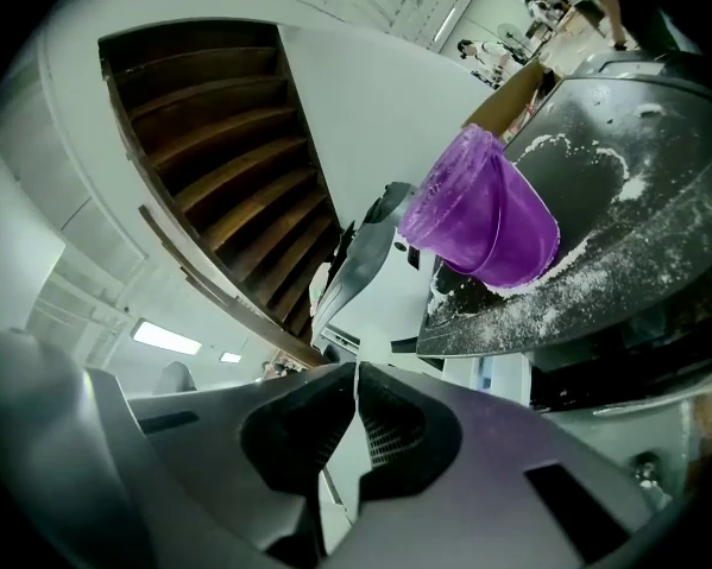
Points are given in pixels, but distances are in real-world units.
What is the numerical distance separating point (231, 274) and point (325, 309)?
768 mm

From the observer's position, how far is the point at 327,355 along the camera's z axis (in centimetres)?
83.1

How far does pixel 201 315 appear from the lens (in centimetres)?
215.5

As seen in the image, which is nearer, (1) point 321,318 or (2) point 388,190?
(1) point 321,318

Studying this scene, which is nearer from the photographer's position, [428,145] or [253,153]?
[253,153]

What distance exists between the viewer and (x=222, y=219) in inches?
37.59

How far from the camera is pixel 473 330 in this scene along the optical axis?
22.8 cm

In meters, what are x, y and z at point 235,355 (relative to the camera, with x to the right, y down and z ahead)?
(-2.665, 1.610, 3.440)

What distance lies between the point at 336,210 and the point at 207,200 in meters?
1.354

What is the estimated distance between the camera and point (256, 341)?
4.847 meters

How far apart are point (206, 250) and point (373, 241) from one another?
3.051 feet

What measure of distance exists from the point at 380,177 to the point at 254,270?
132.5cm

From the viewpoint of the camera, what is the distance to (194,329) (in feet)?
6.906

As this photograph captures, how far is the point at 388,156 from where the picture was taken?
1.282 m

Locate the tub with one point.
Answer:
[487, 222]

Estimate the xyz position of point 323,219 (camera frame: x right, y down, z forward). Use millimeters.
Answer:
(-355, -718, 1878)

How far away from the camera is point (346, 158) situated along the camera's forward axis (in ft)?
4.594

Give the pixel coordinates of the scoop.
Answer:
(370, 348)
